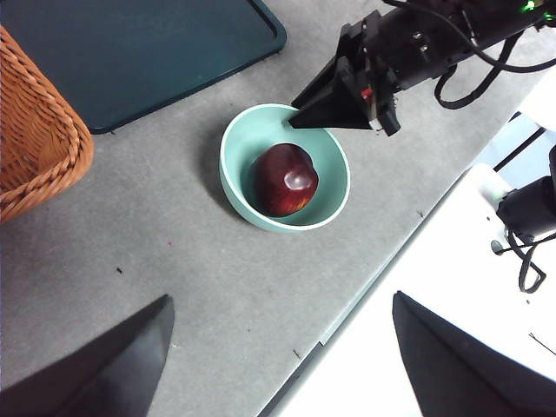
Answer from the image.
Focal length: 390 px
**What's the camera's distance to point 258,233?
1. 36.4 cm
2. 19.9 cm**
1. 36.4 cm

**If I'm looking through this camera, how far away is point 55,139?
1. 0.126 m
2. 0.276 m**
2. 0.276 m

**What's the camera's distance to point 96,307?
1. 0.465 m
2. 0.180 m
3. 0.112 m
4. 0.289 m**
4. 0.289 m

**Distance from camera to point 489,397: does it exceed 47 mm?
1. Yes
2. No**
1. Yes

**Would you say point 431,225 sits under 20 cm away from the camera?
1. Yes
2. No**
2. No

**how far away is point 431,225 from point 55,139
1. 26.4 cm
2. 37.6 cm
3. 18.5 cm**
2. 37.6 cm

